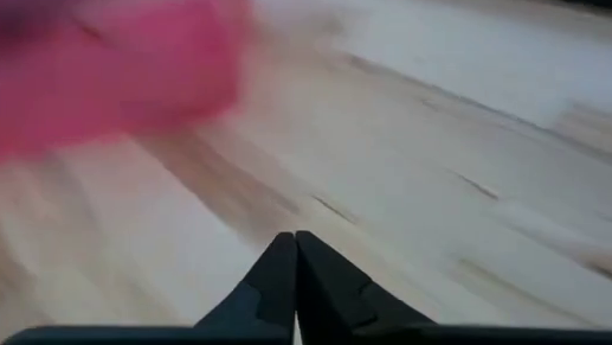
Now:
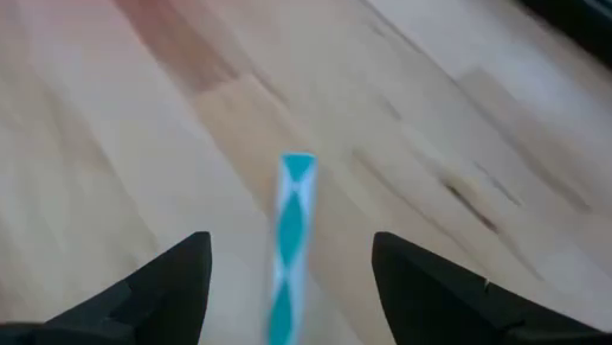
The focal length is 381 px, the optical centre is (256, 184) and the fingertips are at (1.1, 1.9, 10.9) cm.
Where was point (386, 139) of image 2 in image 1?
[489, 230]
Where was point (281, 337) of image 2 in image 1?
out of view
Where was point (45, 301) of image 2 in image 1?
out of view
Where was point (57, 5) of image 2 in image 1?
[118, 186]
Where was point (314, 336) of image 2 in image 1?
out of view
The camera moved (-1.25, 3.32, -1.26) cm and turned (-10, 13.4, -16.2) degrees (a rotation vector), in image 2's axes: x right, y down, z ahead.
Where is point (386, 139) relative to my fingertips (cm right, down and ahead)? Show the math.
Same point in image 1: (489, 230)
Lens distortion: small
With the camera's turn undone = (489, 230) rotated by (10, -13.4, 16.2) degrees = (368, 207)
Shift in y = 207 - 139 = 68 px
Pixels from centre = 207 - 184 = 23 px
Depth = (focal length · move down - pixels from centre · move ahead) / shift = (381 · 3.32 - 23 · (-1.26)) / 68 = (1264.92 - (-28.98)) / 68 = 1293.9 / 68 = 19.0 cm
Right of the camera = (x - centre x) · depth / focal length = (386 - 256) · 19.0 / 381 = 6.5 cm
Down from the camera = (y - centre y) · depth / focal length = (139 - 184) · 19.0 / 381 = -2.2 cm
Offset = (right, down, depth) - fingertips = (6.5, -2.2, 19.0) - (1.1, 1.9, 10.9) = (5.4, -4.1, 8.1) cm
Would the fingertips close on that exact spot? no
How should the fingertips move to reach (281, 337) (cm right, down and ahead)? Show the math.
Same point in image 1: out of view, so can't triangulate
Depth by eye ≈ 13.8 cm
Right of the camera = (x - centre x) · depth / focal length = (281 - 256) · 13.8 / 381 = 0.9 cm
Down from the camera = (y - centre y) · depth / focal length = (337 - 184) · 13.8 / 381 = 5.5 cm
Offset = (right, down, depth) - fingertips = (0.9, 5.5, 13.8) - (1.1, 1.9, 10.9) = (-0.2, 3.6, 2.9) cm
Would the fingertips close on that exact spot? no
